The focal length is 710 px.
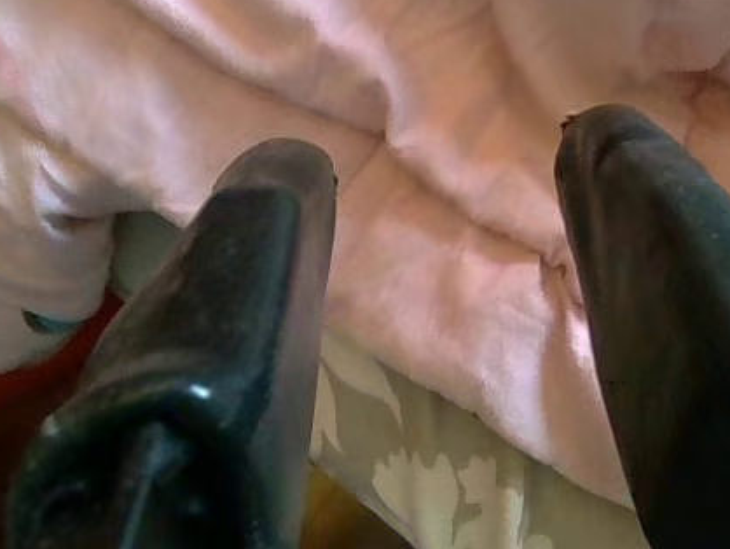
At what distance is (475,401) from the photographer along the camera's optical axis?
194 millimetres

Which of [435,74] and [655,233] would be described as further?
[435,74]

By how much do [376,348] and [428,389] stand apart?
0.063 feet

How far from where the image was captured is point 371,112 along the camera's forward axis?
0.620 feet

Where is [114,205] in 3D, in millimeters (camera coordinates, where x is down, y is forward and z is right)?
(-21, 219, -75)

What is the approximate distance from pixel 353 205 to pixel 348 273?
0.02 meters

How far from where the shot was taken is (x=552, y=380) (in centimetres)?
18.4

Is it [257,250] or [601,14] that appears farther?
[601,14]

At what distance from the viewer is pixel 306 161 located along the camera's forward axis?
90 millimetres

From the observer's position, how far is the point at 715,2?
0.15 metres

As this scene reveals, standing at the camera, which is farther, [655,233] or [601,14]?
[601,14]

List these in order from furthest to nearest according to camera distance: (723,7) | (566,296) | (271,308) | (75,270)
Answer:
1. (75,270)
2. (566,296)
3. (723,7)
4. (271,308)

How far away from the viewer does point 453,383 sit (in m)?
0.20

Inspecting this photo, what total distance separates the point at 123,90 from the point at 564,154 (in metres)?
0.15

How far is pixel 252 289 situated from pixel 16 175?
0.19 metres

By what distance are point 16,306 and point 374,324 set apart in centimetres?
13.2

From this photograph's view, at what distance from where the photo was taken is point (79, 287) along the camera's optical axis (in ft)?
0.81

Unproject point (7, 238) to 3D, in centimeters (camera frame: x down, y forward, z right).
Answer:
(-1.2, 23.3, -11.2)

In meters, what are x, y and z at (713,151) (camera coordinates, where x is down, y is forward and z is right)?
(-0.031, 0.169, 0.089)

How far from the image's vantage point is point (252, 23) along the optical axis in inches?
7.60

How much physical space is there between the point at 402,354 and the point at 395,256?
0.093ft

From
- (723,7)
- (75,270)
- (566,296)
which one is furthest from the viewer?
(75,270)

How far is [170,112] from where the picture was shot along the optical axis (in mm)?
207
